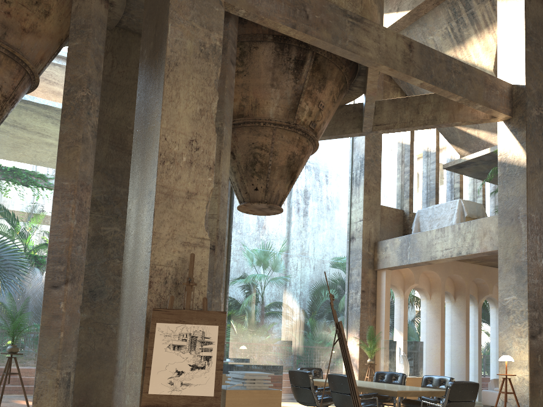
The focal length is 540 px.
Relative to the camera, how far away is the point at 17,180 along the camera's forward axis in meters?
40.4

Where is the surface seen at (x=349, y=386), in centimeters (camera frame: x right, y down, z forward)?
(90, 209, 589)

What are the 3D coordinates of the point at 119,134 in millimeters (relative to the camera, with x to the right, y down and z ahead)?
(-2504, -1116, 9161)

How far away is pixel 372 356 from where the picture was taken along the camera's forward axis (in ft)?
40.0

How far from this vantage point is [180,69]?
596 centimetres

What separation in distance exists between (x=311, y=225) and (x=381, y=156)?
43.0 metres

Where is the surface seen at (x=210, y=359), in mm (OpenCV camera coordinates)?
(-558, 1422, 4765)

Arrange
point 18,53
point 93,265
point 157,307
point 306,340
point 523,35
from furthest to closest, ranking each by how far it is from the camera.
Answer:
point 306,340, point 523,35, point 93,265, point 18,53, point 157,307

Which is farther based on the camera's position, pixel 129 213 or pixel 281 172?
pixel 281 172

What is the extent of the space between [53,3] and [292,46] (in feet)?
11.3

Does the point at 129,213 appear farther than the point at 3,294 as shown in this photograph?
No

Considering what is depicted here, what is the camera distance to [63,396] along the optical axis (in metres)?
5.98

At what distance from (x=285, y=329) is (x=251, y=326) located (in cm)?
733

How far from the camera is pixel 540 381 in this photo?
29.1 feet

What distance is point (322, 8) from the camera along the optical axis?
8.36m

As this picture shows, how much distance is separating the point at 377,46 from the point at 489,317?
56.8m

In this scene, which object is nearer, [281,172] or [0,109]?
[0,109]

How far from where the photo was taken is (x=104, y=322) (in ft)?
28.4

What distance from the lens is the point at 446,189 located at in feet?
178

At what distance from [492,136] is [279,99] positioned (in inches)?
276

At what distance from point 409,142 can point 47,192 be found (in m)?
47.7

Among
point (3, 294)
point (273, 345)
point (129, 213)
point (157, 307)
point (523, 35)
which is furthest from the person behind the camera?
point (273, 345)

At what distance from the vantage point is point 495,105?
32.9 feet
